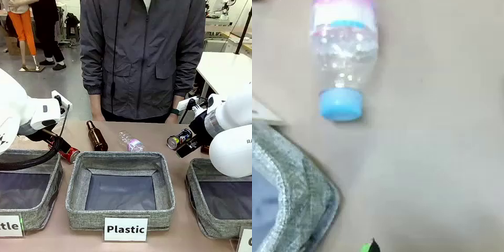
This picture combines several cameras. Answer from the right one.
### Work out how far the spot at pixel (437, 170) is from the camera's viewpoint.
241 millimetres.

### How far into the scene is the tan table at (443, 170), counting from the camera?
240 millimetres.

### Say whether the spot at pixel (347, 234) is located less than 350 millimetres from the camera that shot this. (Y/N)
Y.

### Which of these is closer to the viewer: the spot at pixel (461, 31) or the spot at pixel (321, 2)?
The spot at pixel (321, 2).

### What distance is the spot at pixel (347, 13) from the camera at?
218 millimetres.

